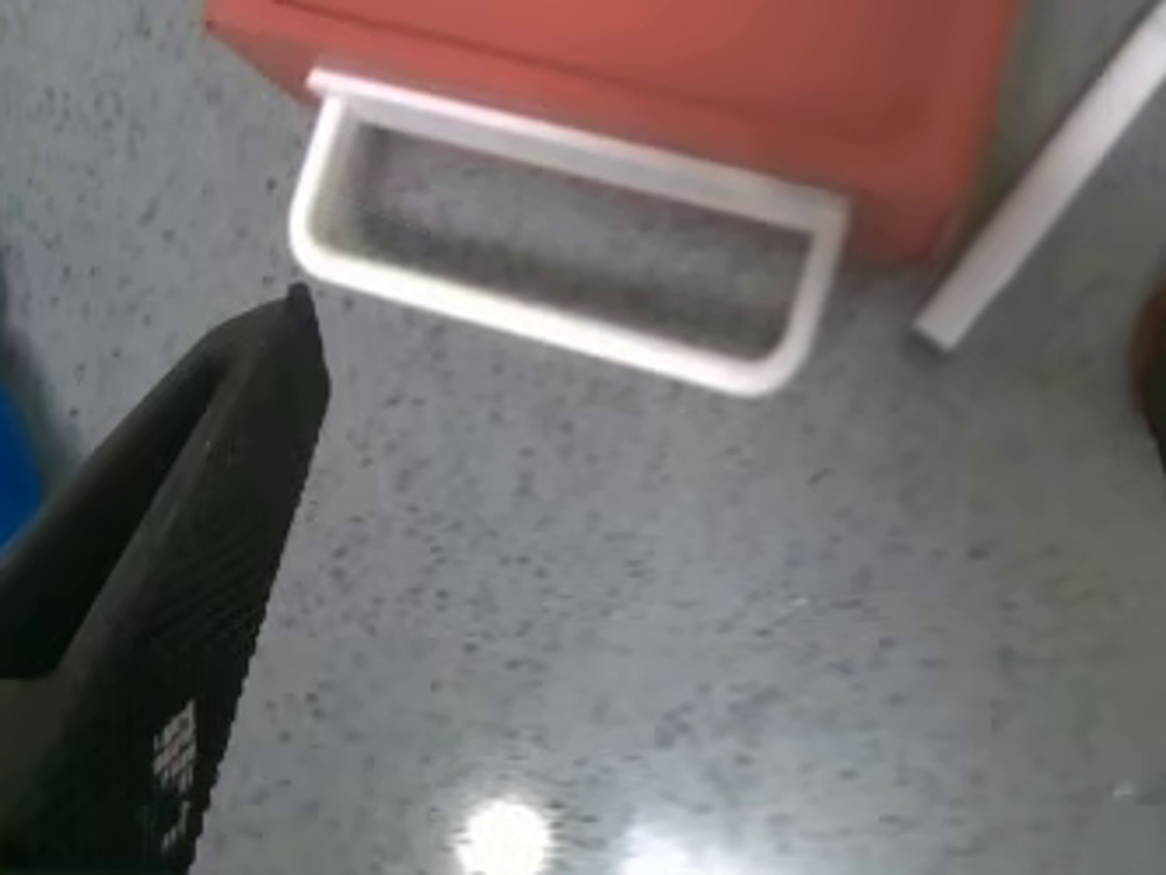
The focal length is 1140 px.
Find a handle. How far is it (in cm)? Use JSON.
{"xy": [362, 106], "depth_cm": 31.3}
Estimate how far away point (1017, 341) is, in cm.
32.9
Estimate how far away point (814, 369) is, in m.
0.336
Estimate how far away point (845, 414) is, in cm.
33.3
